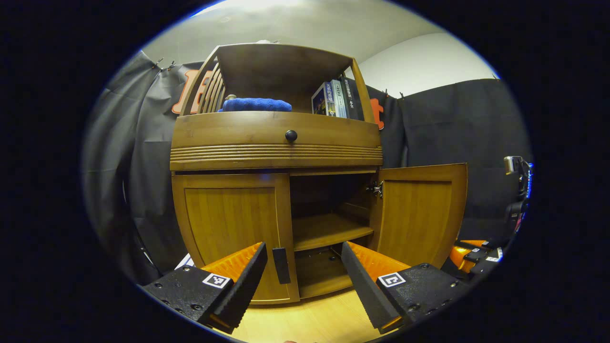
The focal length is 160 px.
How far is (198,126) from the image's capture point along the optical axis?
0.255 meters

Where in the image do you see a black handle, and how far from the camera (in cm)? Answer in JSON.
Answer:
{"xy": [281, 265], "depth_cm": 31.3}

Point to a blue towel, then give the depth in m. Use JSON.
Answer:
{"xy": [254, 104], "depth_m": 0.325}

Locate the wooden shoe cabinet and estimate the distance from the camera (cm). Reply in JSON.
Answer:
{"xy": [276, 152], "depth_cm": 30.9}

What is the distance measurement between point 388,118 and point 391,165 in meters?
0.360

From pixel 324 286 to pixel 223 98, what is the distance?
1005mm

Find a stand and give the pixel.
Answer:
[514,166]

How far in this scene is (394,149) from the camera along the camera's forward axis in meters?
0.858

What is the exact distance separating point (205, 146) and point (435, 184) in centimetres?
48.0

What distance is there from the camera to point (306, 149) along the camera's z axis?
32.7 cm

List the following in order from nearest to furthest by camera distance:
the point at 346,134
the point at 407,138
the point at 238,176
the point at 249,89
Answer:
the point at 238,176, the point at 346,134, the point at 249,89, the point at 407,138

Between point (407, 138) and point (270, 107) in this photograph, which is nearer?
point (270, 107)

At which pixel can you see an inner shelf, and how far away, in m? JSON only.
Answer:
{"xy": [329, 229], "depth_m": 0.450}

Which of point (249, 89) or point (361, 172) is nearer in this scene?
point (361, 172)

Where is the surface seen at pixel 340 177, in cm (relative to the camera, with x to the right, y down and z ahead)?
(14.0, 2.5, 59.1)

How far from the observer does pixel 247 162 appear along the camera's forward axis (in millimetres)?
290

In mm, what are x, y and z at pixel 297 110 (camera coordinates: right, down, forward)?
(-34, -347, 693)

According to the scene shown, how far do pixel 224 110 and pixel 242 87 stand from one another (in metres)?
0.467

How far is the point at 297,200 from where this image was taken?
65.3 centimetres

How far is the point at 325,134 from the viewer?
1.119 feet

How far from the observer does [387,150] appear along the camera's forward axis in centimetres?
87.4

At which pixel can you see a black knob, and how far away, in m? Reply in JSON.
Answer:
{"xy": [290, 135], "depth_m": 0.307}

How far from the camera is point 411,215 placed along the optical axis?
28.0 centimetres
